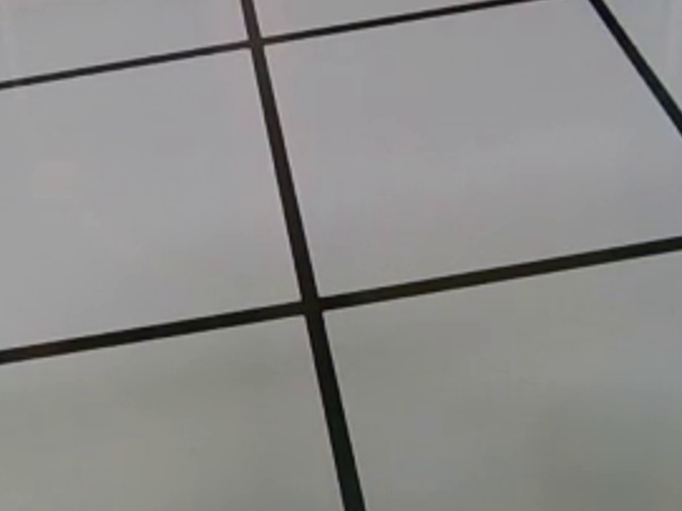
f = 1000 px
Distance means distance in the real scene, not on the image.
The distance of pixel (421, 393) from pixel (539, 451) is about 2.5 cm.
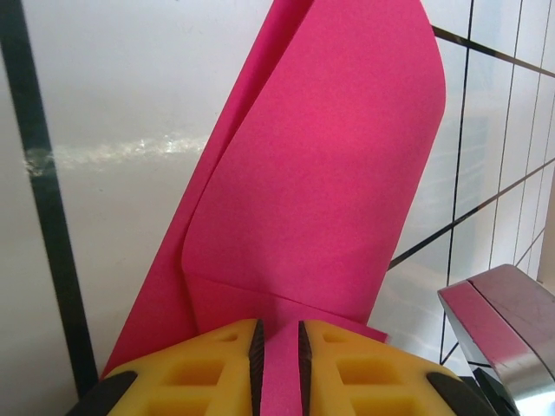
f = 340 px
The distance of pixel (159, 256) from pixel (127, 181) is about 1.7 cm.
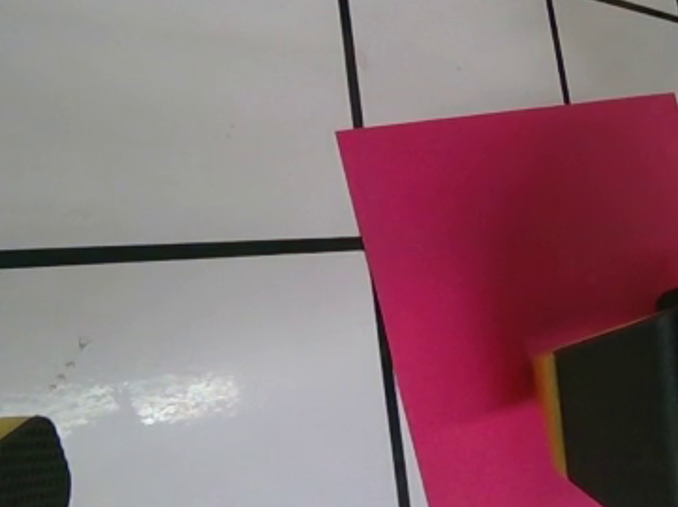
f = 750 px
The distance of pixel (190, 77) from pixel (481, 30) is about 11.3 cm.
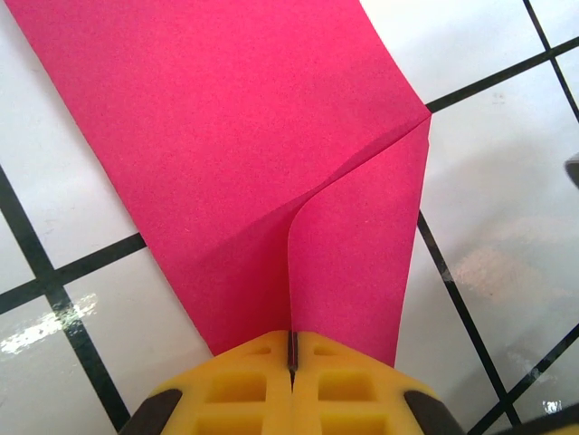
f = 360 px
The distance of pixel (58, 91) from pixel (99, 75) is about 1.0 cm.
